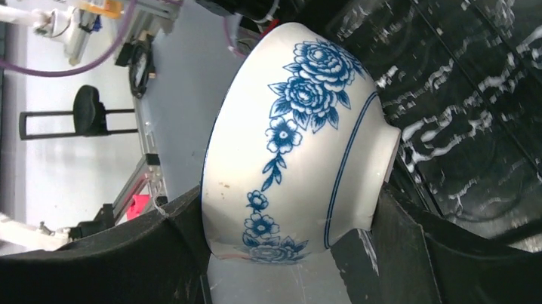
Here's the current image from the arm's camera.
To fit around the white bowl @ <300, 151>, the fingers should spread 6cm.
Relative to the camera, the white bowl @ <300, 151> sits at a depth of 11cm.
